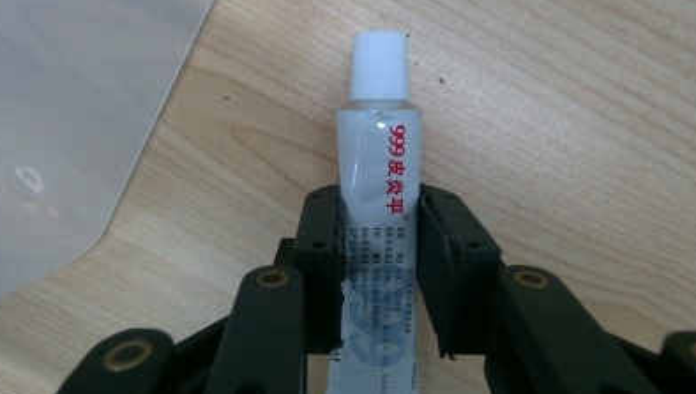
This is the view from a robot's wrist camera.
Measure how far the spot at pixel [536, 53] and the spot at pixel [507, 287] are from each other. Answer in inches. Digits only.
2.8
What's the camera's distance to the spot at pixel [536, 53] (inches)? Digits only.
4.2
Is the spot at pixel [119, 140] nearer than 3 inches to the camera or not?
No.
Please report the distance between the lens and the spot at pixel [555, 174]. Answer in inches. Digits only.
4.4
So which is further, the spot at pixel [560, 113] or the spot at pixel [507, 287]?
spot at pixel [560, 113]
Would you say the spot at pixel [315, 4] sits under 2 inches away from the camera?
No.
